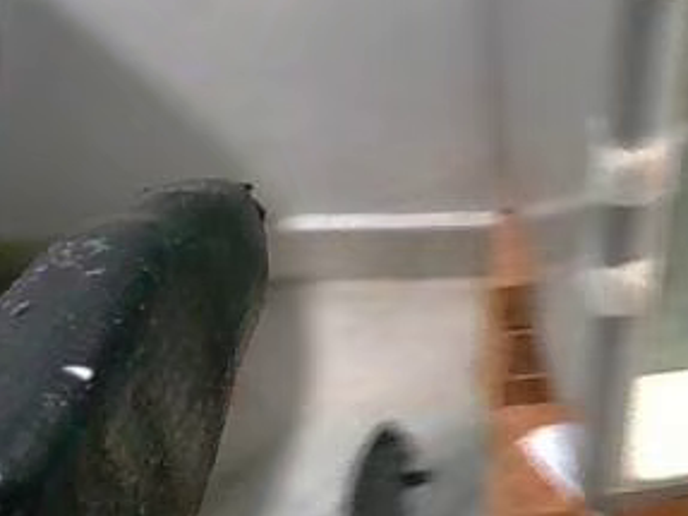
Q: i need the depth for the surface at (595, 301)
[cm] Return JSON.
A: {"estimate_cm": 52.4}
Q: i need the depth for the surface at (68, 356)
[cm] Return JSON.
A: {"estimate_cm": 6.9}
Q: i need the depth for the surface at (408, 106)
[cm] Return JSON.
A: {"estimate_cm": 98.4}
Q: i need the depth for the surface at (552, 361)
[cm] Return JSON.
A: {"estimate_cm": 75.5}
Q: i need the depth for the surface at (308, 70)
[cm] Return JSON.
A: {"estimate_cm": 96.7}
